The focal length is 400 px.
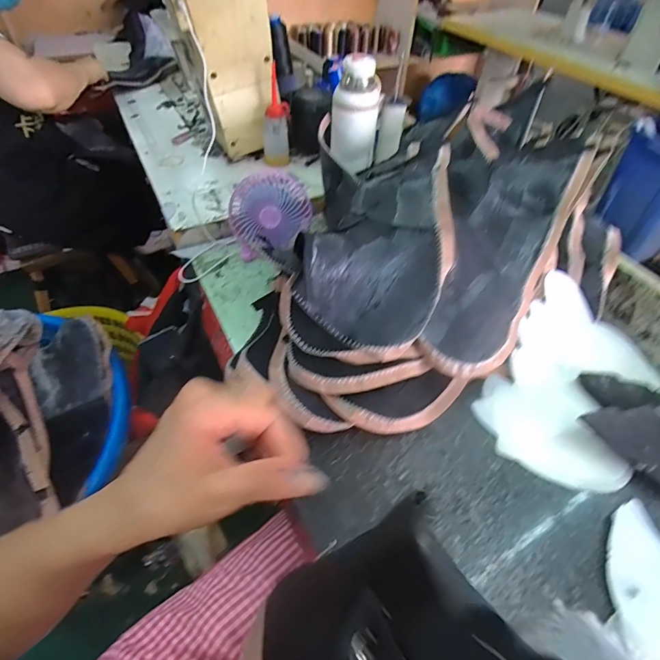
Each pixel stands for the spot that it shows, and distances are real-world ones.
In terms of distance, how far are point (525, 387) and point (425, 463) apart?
0.161 meters

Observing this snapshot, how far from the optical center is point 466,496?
0.405m

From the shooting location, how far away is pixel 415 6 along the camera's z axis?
1786 mm

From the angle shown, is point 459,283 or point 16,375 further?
point 16,375

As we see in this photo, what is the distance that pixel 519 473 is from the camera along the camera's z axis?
0.422m

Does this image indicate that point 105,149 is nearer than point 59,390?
No

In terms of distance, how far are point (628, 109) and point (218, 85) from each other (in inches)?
66.58

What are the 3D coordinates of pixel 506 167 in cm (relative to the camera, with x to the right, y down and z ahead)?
(26.5, -24.3, 59.9)

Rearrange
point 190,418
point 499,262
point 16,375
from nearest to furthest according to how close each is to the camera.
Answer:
point 190,418 < point 499,262 < point 16,375

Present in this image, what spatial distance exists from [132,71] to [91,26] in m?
0.701

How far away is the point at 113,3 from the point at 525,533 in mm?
1962

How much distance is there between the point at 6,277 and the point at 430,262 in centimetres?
166.4

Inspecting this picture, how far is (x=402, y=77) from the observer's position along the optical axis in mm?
2056

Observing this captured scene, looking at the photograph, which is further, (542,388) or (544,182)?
(544,182)

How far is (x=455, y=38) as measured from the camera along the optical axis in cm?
193.8

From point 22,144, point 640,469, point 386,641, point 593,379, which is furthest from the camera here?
point 22,144

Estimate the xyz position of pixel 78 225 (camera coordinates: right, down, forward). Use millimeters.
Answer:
(-645, -267, 1024)

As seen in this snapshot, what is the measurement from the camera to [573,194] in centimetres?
55.4

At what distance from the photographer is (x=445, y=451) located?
43.8cm

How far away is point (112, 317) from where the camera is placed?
3.814 feet

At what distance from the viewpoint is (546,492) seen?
1.353 ft

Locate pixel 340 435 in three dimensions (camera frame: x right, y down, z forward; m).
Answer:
(0.012, 0.117, 0.444)

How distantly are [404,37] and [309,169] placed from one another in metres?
1.524
